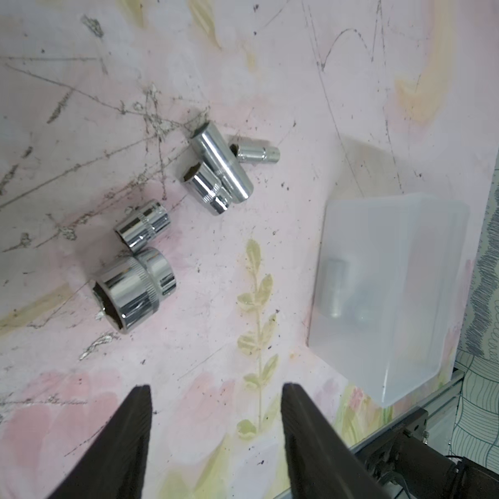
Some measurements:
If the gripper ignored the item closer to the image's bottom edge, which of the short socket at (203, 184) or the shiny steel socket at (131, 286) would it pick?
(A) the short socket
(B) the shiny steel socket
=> (A)
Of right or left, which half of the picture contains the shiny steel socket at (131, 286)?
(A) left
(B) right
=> (A)
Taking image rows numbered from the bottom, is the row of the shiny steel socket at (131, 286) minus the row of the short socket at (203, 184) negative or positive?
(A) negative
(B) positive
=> (A)
